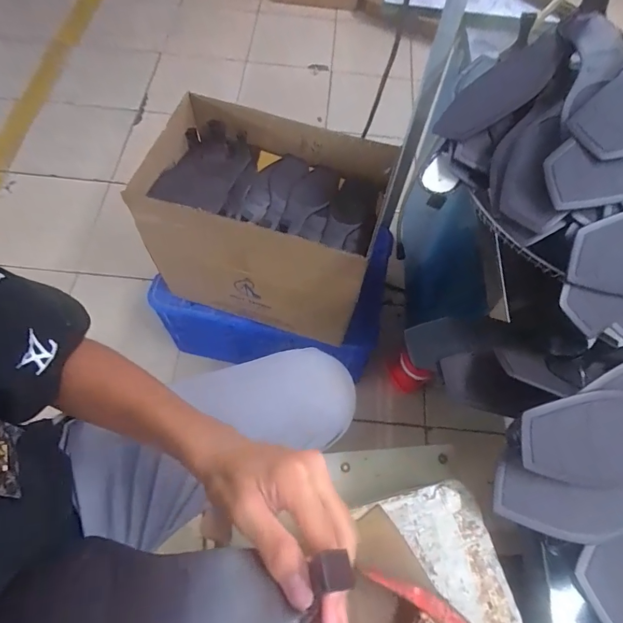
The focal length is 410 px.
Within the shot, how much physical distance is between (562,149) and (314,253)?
1.223ft

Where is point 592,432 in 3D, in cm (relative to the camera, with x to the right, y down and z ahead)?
(22.8, 9.8, 33.5)

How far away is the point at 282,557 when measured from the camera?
0.772ft

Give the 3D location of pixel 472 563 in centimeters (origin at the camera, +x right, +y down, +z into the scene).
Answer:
(13.8, 21.6, 35.4)

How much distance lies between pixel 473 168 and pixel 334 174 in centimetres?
46.0

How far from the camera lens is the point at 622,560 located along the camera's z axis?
0.333m

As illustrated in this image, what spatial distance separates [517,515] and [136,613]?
29.3 centimetres

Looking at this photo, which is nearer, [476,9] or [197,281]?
[476,9]

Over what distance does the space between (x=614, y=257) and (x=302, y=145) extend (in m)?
0.621

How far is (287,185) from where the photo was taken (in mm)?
860

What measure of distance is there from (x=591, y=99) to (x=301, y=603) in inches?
19.17

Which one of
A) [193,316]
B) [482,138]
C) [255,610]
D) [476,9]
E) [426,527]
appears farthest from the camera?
[193,316]

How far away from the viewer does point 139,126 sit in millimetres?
1696

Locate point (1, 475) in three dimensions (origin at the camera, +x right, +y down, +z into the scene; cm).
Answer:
(-20.2, 10.7, 26.9)

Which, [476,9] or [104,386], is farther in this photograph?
[476,9]

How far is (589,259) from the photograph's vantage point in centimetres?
39.0

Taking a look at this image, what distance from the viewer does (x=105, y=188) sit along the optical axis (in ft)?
5.284

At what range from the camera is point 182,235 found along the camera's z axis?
766 mm

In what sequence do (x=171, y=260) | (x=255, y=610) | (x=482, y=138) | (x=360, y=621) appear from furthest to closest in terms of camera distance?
(x=171, y=260)
(x=482, y=138)
(x=360, y=621)
(x=255, y=610)

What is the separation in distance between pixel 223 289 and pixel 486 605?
73.0 cm

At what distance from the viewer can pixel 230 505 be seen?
0.263m

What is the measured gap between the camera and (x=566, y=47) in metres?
0.466
